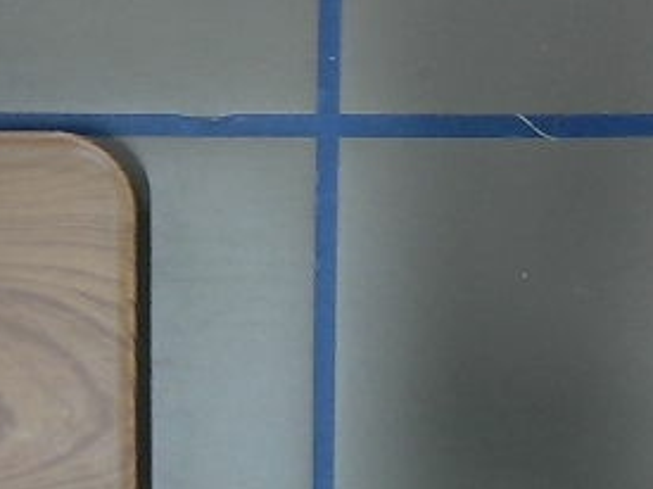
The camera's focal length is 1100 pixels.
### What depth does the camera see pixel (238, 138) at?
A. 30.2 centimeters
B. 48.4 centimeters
B

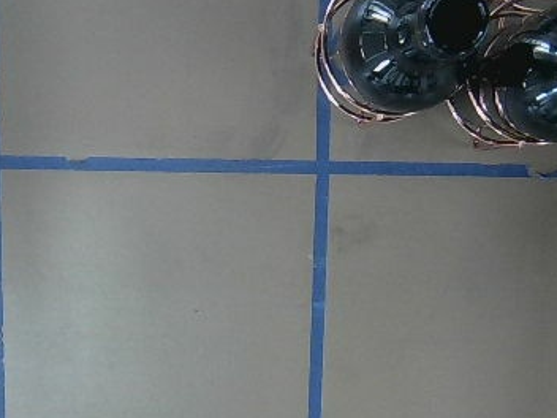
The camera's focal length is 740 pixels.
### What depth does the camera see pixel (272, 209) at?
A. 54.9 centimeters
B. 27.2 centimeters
A

